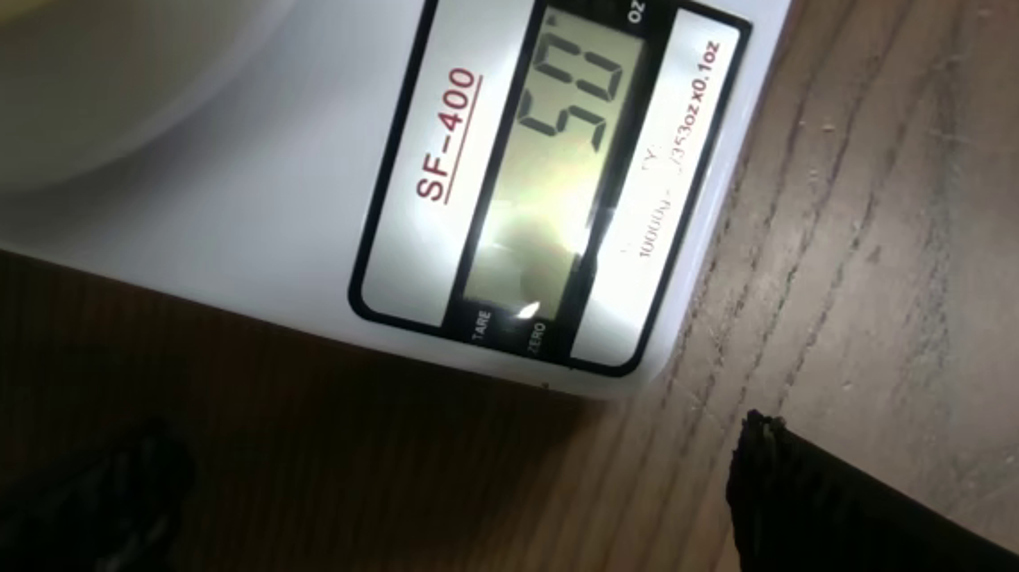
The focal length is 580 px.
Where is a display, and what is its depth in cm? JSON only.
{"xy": [583, 59], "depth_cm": 9.9}
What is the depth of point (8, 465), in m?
0.127
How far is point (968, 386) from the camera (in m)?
0.129
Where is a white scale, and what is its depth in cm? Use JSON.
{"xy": [433, 195], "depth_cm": 9.9}
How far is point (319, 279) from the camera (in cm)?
10.0
